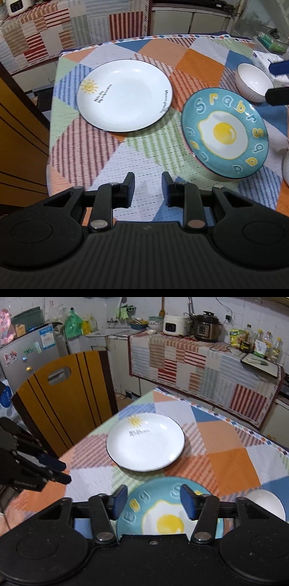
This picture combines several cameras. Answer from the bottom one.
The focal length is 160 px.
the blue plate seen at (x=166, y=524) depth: 28.7 centimeters
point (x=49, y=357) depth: 96.1 centimeters
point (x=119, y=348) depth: 154.4 centimeters
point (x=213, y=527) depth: 5.9 centimeters
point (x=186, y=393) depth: 137.6 centimeters
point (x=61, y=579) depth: 3.1 centimeters
